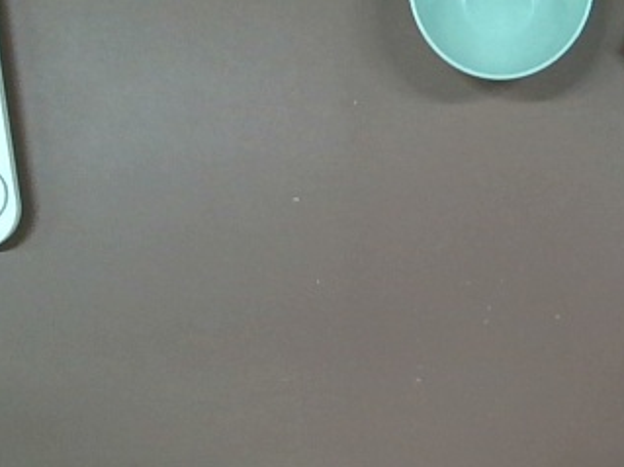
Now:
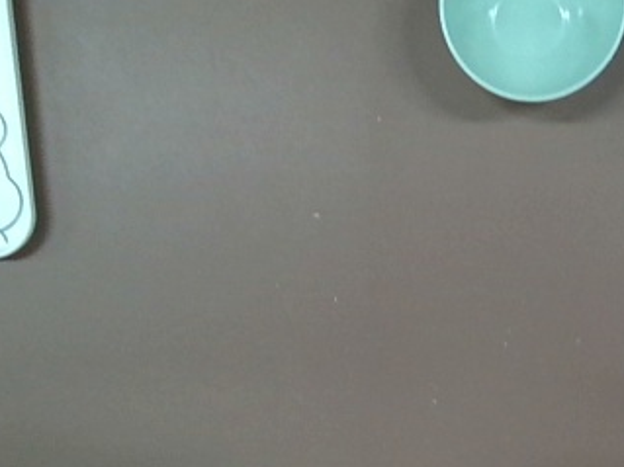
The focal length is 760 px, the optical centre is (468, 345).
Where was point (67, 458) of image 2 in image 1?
[59, 445]
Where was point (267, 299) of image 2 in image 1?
[250, 284]
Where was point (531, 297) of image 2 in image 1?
[509, 275]
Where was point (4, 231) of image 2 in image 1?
out of view
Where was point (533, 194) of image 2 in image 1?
[508, 172]
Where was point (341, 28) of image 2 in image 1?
[315, 13]
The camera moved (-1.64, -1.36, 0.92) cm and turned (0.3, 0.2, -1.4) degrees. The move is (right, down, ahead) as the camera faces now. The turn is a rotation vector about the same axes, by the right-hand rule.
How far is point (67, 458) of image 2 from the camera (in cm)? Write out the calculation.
Same point in image 1: (59, 445)
Lens distortion: small
Corrected for the turn = (59, 445) rotated by (-0.3, -0.2, 1.4) degrees = (53, 439)
Parallax in y = 439 - 458 = -19 px
Pixels from centre = 439 - 345 = 94 px
Depth = (focal length * move down - pixels from centre * move ahead) / parallax = (760 * (-1.36) - 94 * 0.92) / (-19) = (-1033.6 - 86.48) / (-19) = -1120.08 / (-19) = 59.0 cm
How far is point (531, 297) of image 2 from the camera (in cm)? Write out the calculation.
Same point in image 1: (509, 275)
Lens distortion: small
Corrected for the turn = (509, 275) rotated by (-0.3, -0.2, 1.4) degrees = (508, 280)
Parallax in x = 508 - 531 = -23 px
Pixels from centre = 508 - 468 = 40 px
Depth = (focal length * move right - pixels from centre * move ahead) / parallax = (760 * (-1.64) - 40 * 0.92) / (-23) = (-1246.4 - 36.8) / (-23) = -1283.2 / (-23) = 55.8 cm
